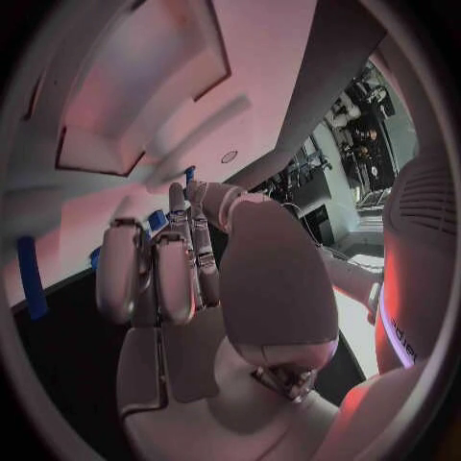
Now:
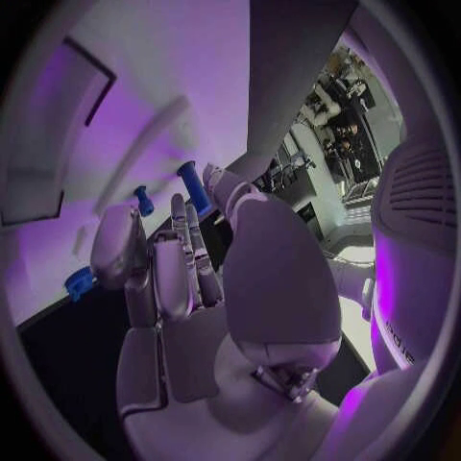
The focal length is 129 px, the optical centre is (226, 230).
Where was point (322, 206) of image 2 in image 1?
[335, 210]
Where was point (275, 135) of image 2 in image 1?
[300, 135]
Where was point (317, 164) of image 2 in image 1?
[333, 166]
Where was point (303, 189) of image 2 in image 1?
[318, 190]
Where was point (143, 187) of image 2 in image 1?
[193, 167]
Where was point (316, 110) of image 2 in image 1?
[335, 111]
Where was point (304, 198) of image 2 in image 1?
[319, 199]
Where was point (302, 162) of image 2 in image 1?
[318, 163]
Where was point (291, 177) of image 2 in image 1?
[307, 176]
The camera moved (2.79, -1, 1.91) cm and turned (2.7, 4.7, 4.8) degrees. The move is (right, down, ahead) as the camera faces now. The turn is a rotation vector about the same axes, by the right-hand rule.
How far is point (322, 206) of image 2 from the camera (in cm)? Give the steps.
Same point in image 1: (335, 210)
Lens distortion: too large to triangulate
Estimated depth ≈ 253.6 cm
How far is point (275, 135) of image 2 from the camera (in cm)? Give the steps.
Same point in image 1: (300, 135)
Lens distortion: too large to triangulate
Estimated depth ≈ 22.8 cm
